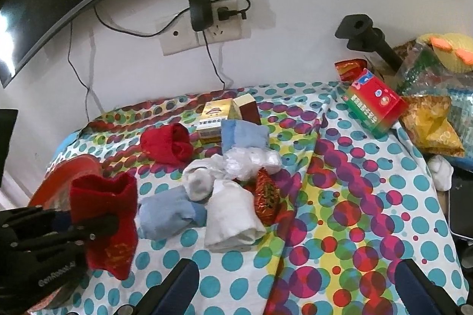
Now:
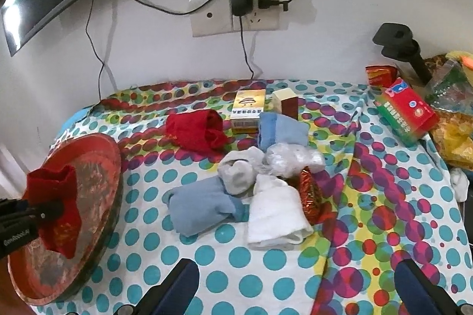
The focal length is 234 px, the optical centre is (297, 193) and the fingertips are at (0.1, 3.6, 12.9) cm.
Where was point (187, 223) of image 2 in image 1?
[152, 230]
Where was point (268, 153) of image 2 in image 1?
[224, 159]
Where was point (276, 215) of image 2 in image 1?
[225, 217]
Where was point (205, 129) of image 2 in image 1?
[171, 142]
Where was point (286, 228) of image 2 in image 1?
[234, 228]
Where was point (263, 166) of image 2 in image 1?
[220, 172]
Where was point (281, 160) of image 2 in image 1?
[236, 163]
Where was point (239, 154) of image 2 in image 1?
[200, 162]
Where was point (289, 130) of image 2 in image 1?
[247, 135]
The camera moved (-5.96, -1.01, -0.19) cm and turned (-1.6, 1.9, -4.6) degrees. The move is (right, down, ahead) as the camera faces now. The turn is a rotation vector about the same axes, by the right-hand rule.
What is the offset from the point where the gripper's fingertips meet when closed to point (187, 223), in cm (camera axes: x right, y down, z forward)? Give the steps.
Match in image 1: (152, 230)
Lens distortion: too large to triangulate
Depth by eye ≈ 22.8 cm
Right of the camera ≈ -11.7 cm
Down from the camera ≈ 3.2 cm
Offset = (right, down, depth) - fingertips = (-11.7, 3.2, 22.8) - (0.1, 3.6, 12.9) = (-11.8, -0.4, 9.9) cm
Between the fingers? no
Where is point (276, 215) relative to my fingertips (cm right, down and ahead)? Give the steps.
Match in image 1: (225, 217)
Lens distortion: small
Corrected for the turn = (225, 217) rotated by (1.6, -1.9, 4.6) degrees = (215, 204)
Shift in x = 215 - 276 = -61 px
Pixels from centre = 215 - 297 = -82 px
Depth = (focal length · move right - pixels from centre · move ahead) / shift = (234 · (-5.96) - (-82) · (-0.19)) / (-61) = (-1394.64 - 15.58) / (-61) = -1410.22 / (-61) = 23.1 cm
Right of the camera = (x - centre x) · depth / focal length = (276 - 297) · 23.1 / 234 = -2.1 cm
Down from the camera = (y - centre y) · depth / focal length = (215 - 193) · 23.1 / 234 = 2.2 cm
Offset = (right, down, depth) - fingertips = (-2.1, 2.2, 23.1) - (0.1, 3.6, 12.9) = (-2.2, -1.4, 10.2) cm
Between the fingers? no
